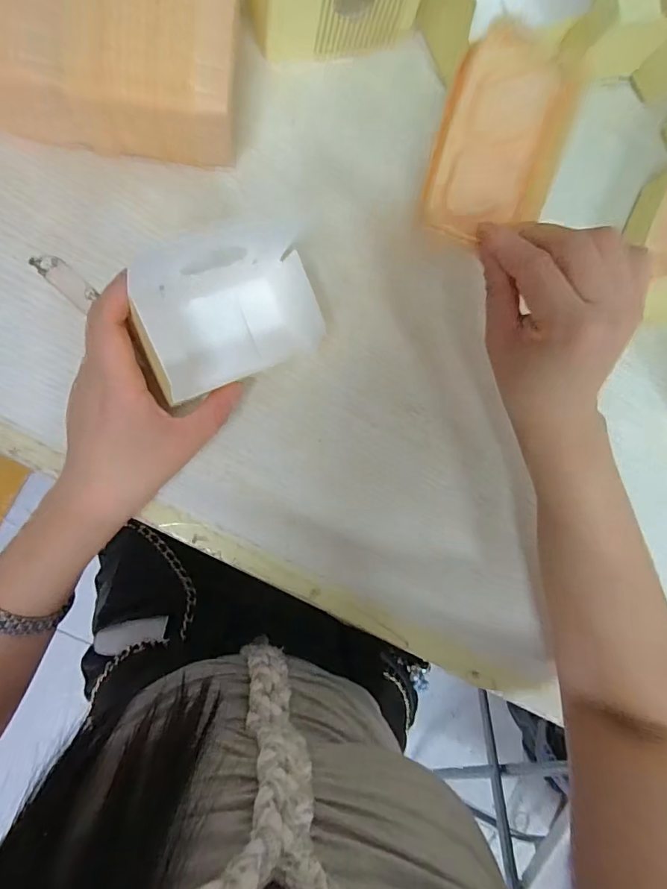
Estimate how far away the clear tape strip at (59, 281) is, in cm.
30.3
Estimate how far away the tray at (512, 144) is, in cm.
25.7
